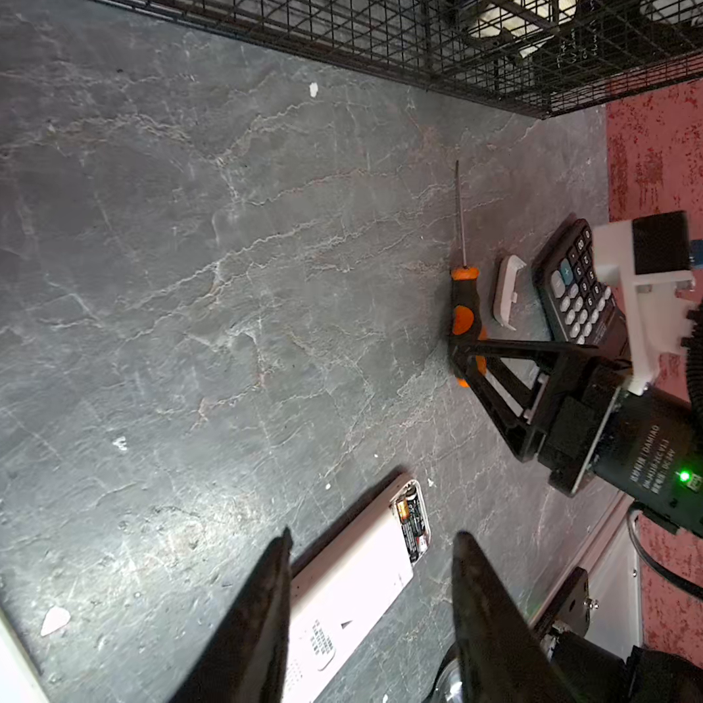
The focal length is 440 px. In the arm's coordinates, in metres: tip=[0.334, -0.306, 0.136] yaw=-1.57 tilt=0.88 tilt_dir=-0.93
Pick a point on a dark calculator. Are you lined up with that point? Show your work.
Dark calculator: at (579, 283)
Where the gripper would land if it went straight down: (155, 441)
Error right in the image ≈ 0.394 m
Error up in the image ≈ 0.077 m
Image right, in the arm's axes = (cos(yaw), sin(yaw)) = (cos(-1.57), sin(-1.57)) = (0.001, -1.000)
Image up, in the arm's axes = (-sin(yaw), cos(yaw)) = (1.000, 0.001)
Move = error right · image right + error up · image up = 0.394 · (0.001, -1.000) + 0.077 · (1.000, 0.001) = (0.077, -0.394) m
Target = tip + move = (0.334, -0.306) + (0.077, -0.394) = (0.411, -0.700) m
Length of the move = √(0.077² + (-0.394)²) = 0.401 m
Lined up (within 0.02 m)? 0.401 ≥ 0.02, so no
